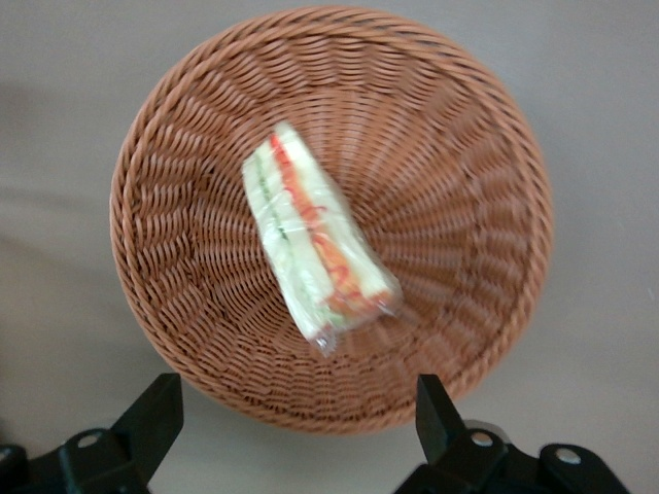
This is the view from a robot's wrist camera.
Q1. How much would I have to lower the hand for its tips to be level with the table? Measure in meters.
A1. 0.168 meters

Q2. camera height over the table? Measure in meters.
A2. 0.305 meters

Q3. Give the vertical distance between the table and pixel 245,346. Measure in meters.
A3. 0.020 meters

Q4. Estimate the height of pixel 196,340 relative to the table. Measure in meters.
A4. 0.040 meters

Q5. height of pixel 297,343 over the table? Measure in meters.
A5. 0.017 meters

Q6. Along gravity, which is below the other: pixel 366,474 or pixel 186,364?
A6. Pixel 366,474

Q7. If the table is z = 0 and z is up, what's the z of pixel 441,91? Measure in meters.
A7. 0.035 meters

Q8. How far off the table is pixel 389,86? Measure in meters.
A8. 0.020 meters

